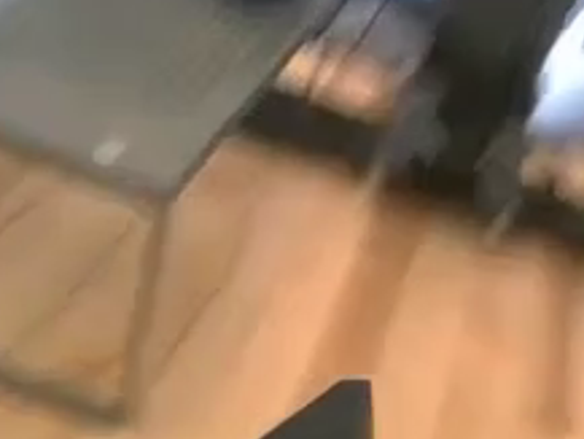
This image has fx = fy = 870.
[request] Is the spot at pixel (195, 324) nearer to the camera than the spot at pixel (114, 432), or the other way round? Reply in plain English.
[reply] The spot at pixel (114, 432) is closer.
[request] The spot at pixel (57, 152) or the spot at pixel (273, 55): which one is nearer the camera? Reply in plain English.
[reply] Looks like the spot at pixel (57, 152).
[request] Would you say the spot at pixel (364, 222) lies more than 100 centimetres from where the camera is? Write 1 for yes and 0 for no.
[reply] 0
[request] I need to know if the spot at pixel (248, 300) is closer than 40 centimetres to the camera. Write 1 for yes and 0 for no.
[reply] 0
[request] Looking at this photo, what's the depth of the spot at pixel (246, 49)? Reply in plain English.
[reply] Maybe 50.1 centimetres.
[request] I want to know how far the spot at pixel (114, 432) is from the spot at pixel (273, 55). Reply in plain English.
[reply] I'd say 22.0 centimetres.
